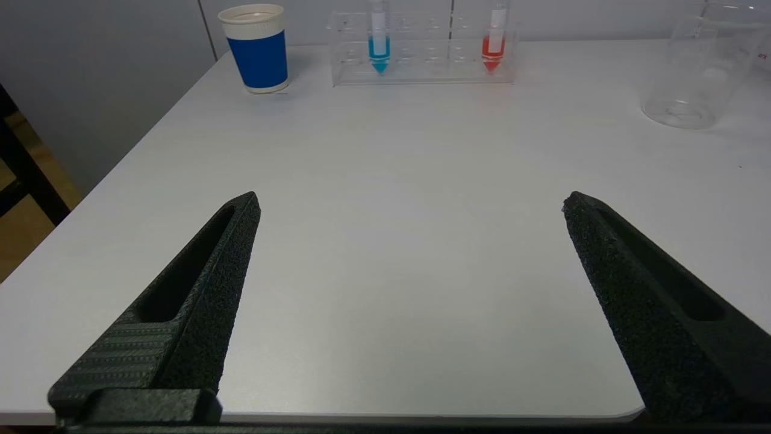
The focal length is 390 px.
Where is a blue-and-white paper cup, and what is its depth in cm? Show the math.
Position in the image: (253, 22)
Opposite edges: (232, 50), (285, 46)
Size in pixels = √((285 - 232)² + (50 - 46)²) = 53 px
Real size ≈ 6.5 cm
Distance from the camera = focal length · real size / size in pixels = 390 · 6.5 / 53 = 47.8 cm
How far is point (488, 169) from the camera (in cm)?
36.3
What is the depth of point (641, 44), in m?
0.616
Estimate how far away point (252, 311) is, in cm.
25.1
